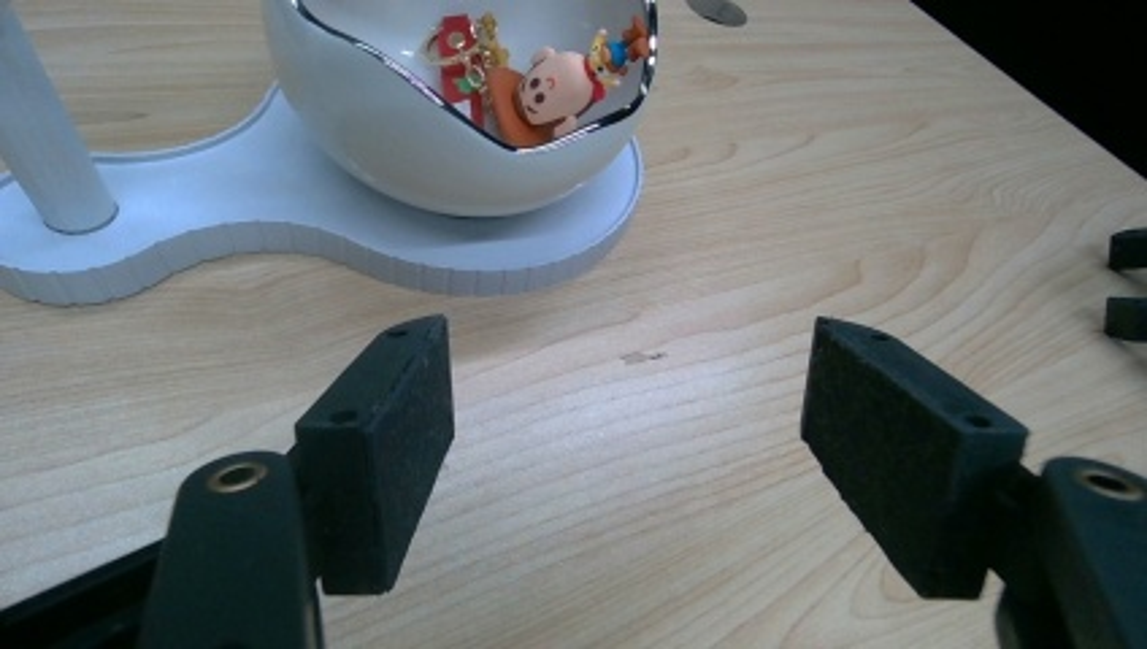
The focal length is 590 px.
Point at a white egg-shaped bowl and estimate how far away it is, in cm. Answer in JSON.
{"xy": [355, 71], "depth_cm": 16.2}
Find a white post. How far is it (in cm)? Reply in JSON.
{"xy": [44, 155], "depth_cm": 17.0}
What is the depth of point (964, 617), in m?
0.198
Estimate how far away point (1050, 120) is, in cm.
46.6
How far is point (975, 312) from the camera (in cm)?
29.7
